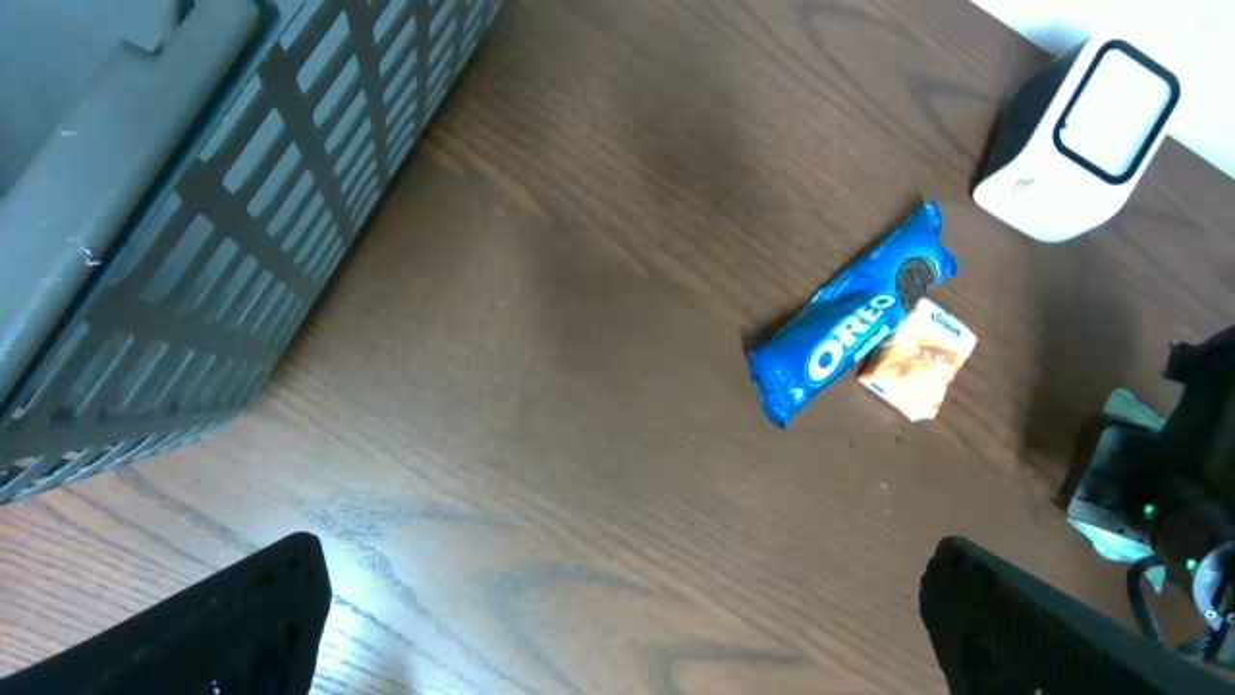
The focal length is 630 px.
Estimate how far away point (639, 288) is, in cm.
41.7
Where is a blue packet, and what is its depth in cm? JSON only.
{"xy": [855, 311], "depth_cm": 41.1}
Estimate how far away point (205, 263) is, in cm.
19.0
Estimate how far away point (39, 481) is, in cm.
18.2
